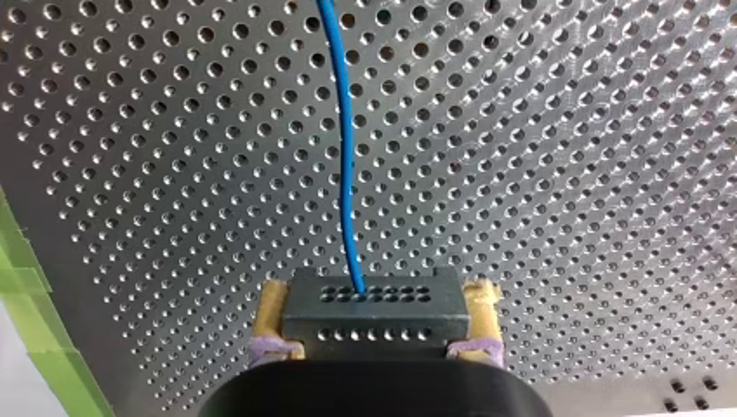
The scene depth at point 165,101 is 319 mm.
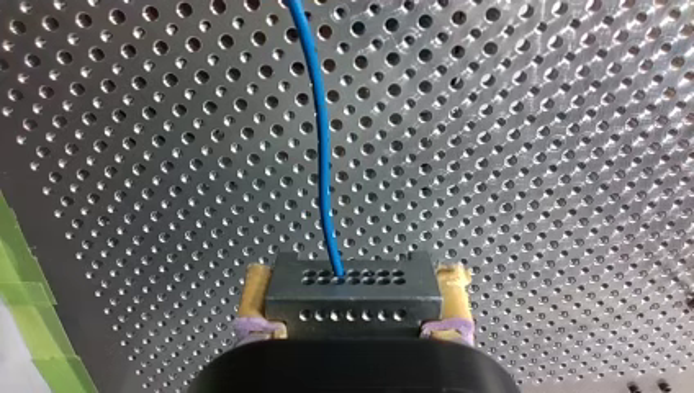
The scene depth at point 536,118 is 332 mm.
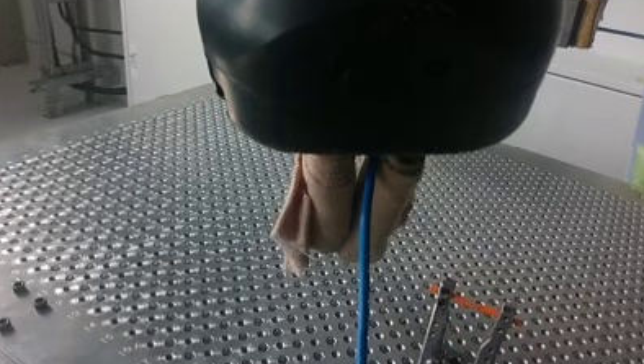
The scene depth at point 465,248 is 551 mm.
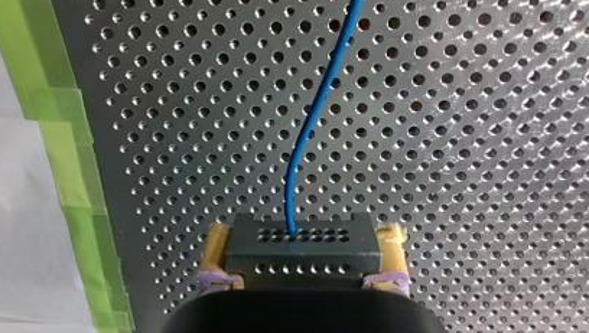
The scene depth at the black connector at 300,250 is 111 mm.
